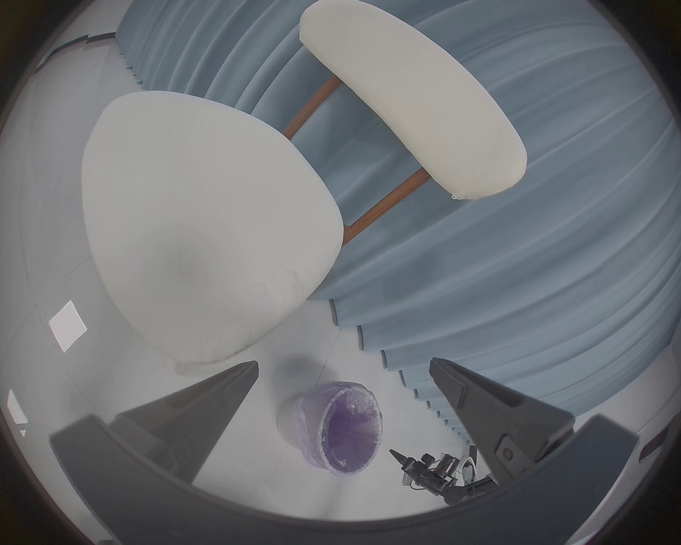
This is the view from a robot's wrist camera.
Operator: Camera distance of the surface at (247, 250)?
(A) 16cm (B) 30cm
Robot: (A)
Operator: Camera distance of the surface at (388, 180)?
(A) 116cm (B) 42cm (C) 70cm
Robot: (B)
Operator: Camera distance of the surface at (455, 342)?
(A) 109cm (B) 69cm
Robot: (B)
